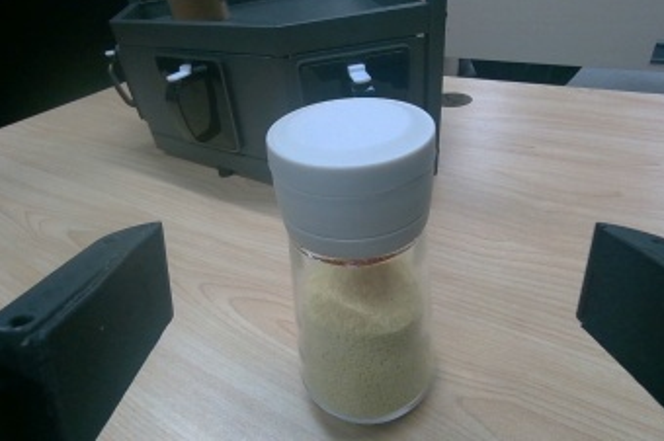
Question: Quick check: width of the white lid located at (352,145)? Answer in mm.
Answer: ~61 mm

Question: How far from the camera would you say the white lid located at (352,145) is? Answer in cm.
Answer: ~15.6 cm

